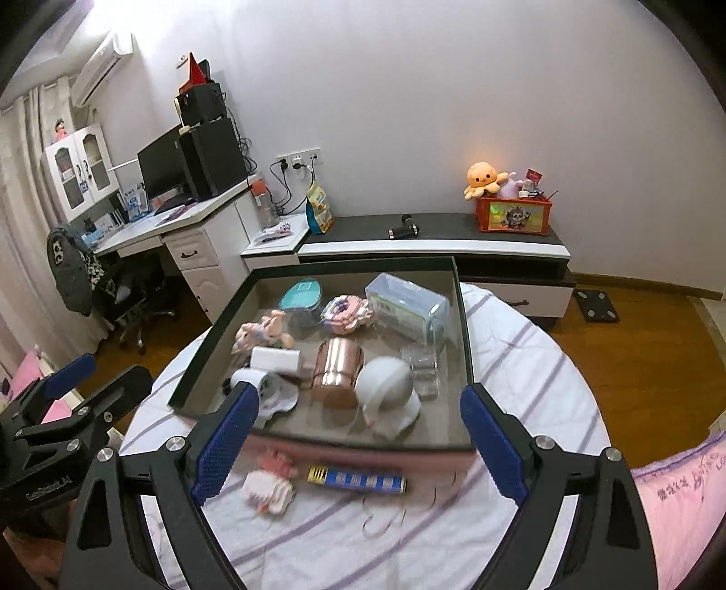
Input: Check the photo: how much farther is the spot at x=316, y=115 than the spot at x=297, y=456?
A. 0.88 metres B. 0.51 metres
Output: A
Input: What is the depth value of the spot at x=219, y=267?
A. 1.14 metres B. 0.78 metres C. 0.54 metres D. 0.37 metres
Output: A
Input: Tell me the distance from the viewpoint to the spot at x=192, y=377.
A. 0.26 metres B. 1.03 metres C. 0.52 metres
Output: A
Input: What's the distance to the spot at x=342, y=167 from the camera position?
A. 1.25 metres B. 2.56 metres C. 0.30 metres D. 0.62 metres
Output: A
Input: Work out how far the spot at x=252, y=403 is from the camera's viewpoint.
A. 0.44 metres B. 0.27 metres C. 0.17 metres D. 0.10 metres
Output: D
